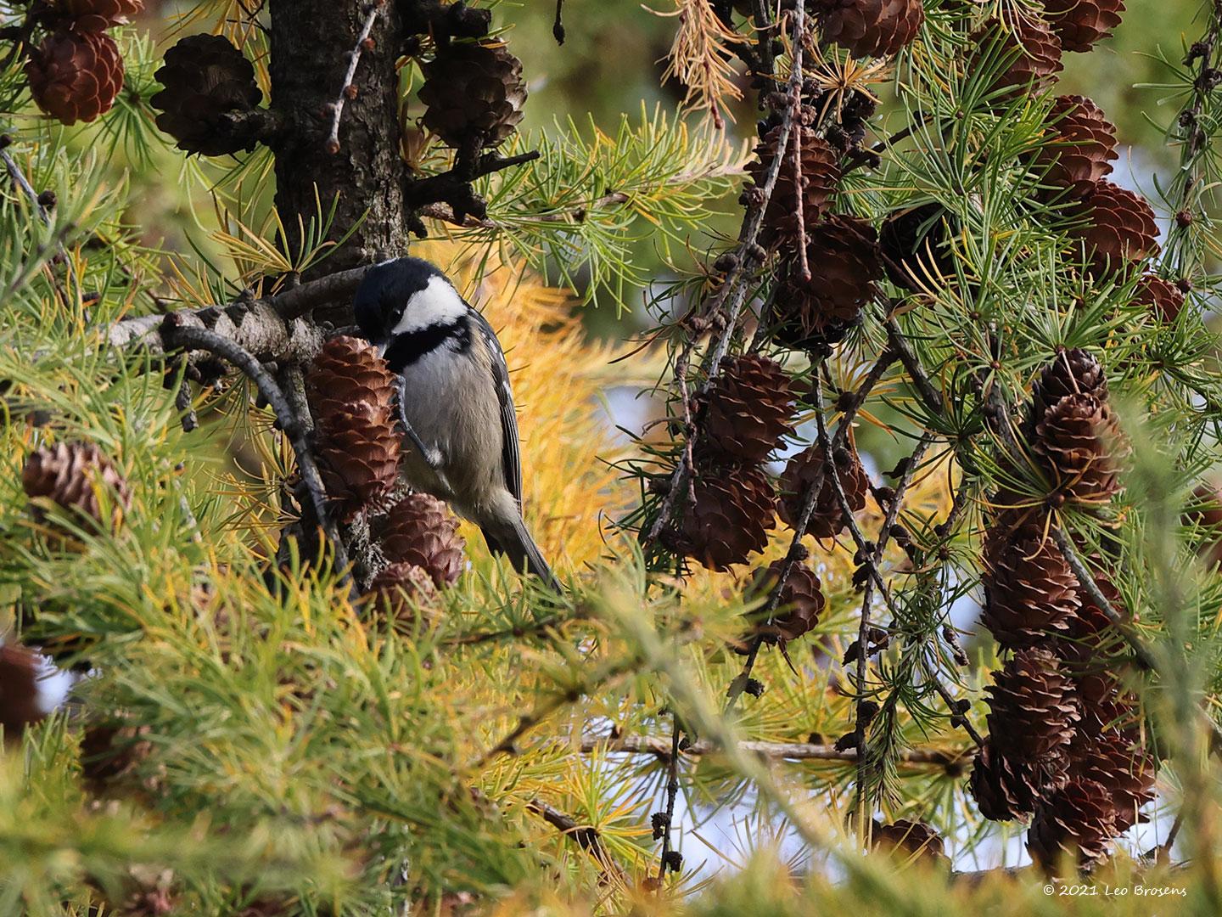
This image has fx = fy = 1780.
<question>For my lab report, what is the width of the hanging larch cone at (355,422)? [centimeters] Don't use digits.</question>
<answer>two centimetres</answer>
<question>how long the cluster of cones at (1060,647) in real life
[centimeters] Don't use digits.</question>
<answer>thirteen centimetres</answer>
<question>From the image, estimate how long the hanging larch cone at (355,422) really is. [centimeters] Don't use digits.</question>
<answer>four centimetres</answer>
